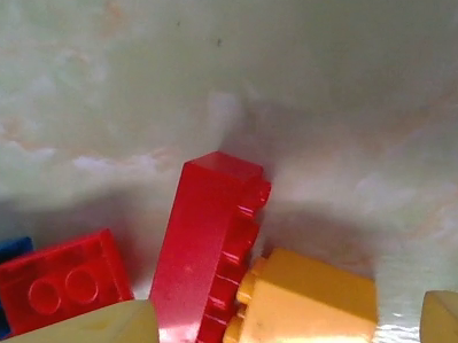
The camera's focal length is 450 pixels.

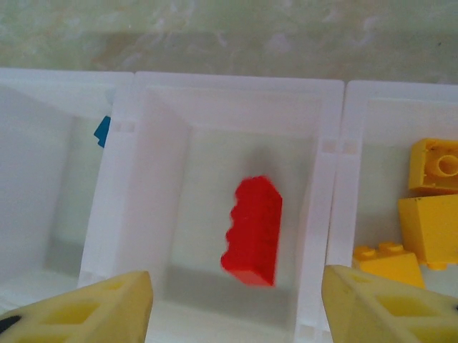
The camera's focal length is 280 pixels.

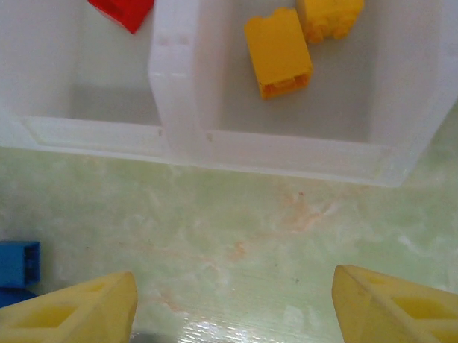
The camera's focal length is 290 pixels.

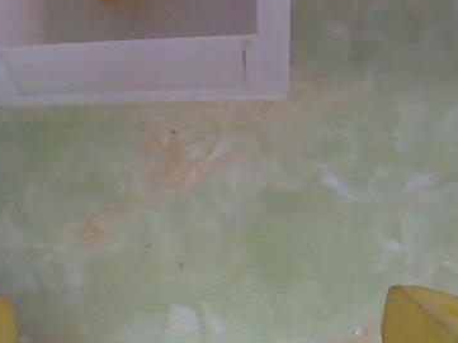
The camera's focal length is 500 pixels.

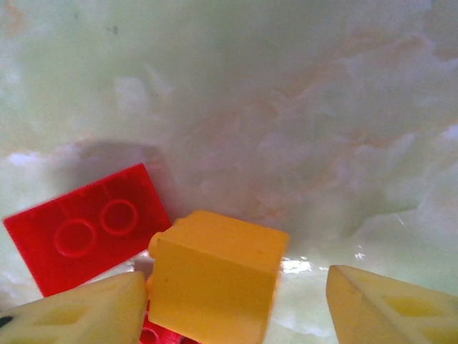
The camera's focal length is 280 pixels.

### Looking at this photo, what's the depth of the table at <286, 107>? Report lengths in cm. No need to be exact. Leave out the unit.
10

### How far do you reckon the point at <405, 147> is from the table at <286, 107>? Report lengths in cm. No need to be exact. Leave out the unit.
5

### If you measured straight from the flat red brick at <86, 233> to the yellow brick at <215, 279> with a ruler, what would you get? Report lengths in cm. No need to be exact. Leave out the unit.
5

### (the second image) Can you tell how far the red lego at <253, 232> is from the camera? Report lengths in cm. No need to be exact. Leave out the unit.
16

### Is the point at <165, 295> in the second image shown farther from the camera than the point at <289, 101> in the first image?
Yes

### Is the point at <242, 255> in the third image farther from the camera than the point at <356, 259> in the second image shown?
Yes

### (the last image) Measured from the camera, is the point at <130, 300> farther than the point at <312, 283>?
No

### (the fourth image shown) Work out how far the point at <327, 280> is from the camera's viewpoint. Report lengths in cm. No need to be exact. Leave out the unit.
21

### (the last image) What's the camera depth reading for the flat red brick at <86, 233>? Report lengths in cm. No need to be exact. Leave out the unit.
10

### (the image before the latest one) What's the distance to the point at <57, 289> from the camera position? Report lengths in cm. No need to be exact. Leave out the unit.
23

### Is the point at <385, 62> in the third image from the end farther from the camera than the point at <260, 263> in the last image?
Yes

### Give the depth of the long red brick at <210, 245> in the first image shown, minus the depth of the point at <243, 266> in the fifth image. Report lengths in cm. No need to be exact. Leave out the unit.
6

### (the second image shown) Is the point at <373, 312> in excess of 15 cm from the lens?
No

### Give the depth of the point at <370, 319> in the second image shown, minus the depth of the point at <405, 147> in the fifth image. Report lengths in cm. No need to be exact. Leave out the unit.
-4

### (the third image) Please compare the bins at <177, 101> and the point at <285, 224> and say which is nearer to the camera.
bins at <177, 101>

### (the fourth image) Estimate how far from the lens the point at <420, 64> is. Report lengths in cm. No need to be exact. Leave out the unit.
21

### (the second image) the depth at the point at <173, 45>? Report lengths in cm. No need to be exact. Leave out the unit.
26

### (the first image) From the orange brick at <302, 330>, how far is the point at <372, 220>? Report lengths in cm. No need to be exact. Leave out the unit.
5

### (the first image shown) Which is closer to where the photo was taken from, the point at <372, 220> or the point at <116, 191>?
point at <372, 220>

